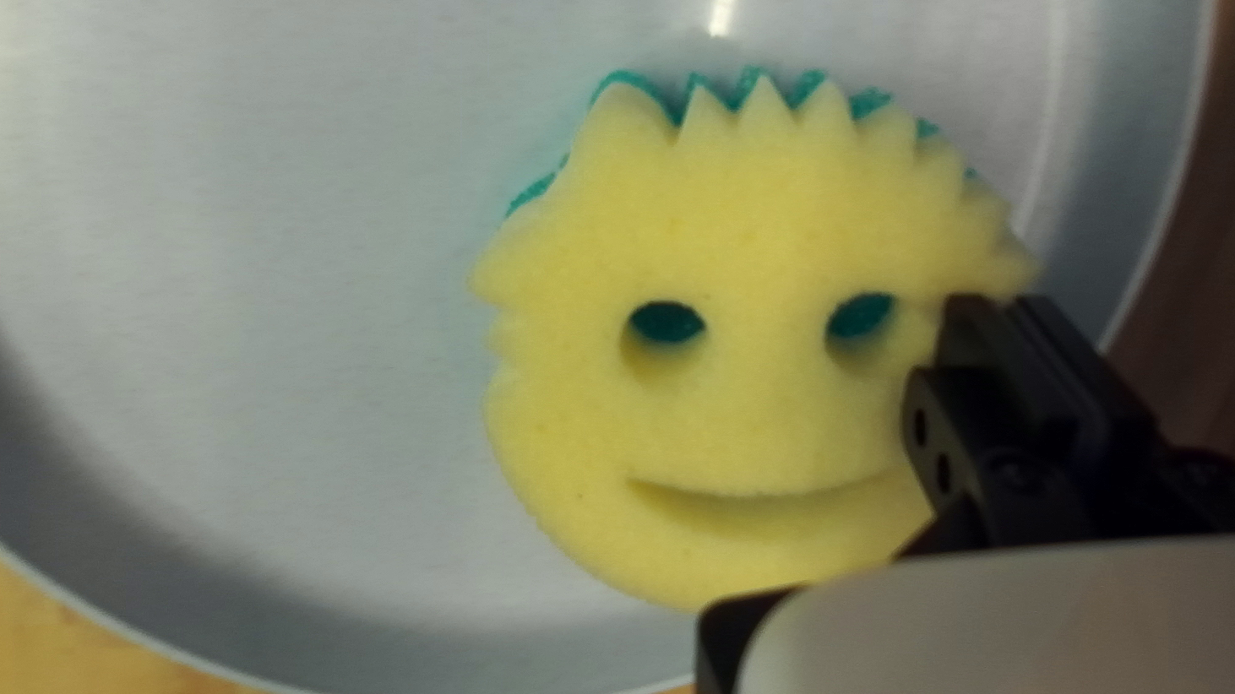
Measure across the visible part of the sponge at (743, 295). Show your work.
True size ≈ 9.6 cm
Opposite edges: (617, 588), (835, 84)
Size in pixels = √((835 - 617)² + (588 - 84)²) = 549 px
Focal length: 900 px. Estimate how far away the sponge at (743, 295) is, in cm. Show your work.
Distance from the camera = focal length · true size / size in pixels = 900 · 9.6 / 549 = 15.7 cm
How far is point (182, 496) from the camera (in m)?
0.196
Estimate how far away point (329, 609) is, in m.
0.210
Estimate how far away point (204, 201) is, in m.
0.171
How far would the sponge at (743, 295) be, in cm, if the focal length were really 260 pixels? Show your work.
Distance from the camera = focal length · true size / size in pixels = 260 · 9.6 / 549 = 4.5 cm
